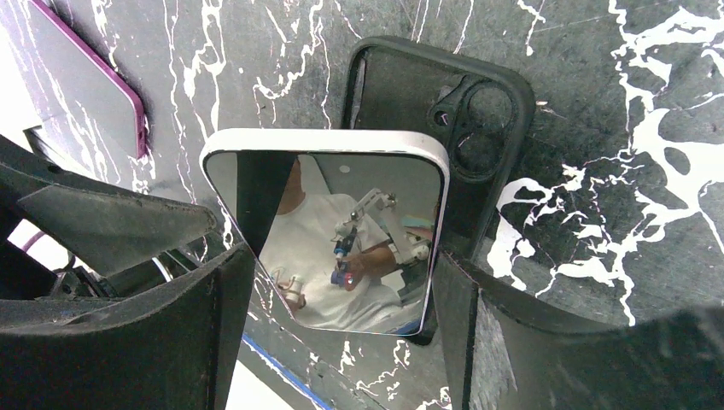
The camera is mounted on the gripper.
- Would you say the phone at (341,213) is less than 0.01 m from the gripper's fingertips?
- No.
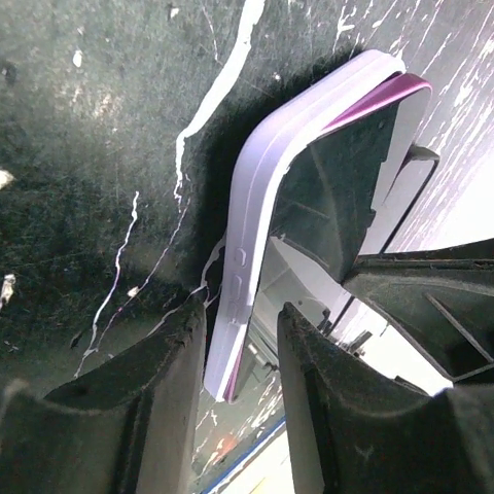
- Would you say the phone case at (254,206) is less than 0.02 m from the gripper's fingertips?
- No.
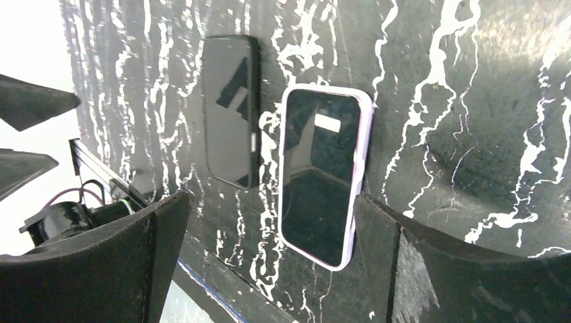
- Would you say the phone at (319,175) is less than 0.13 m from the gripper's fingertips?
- Yes.
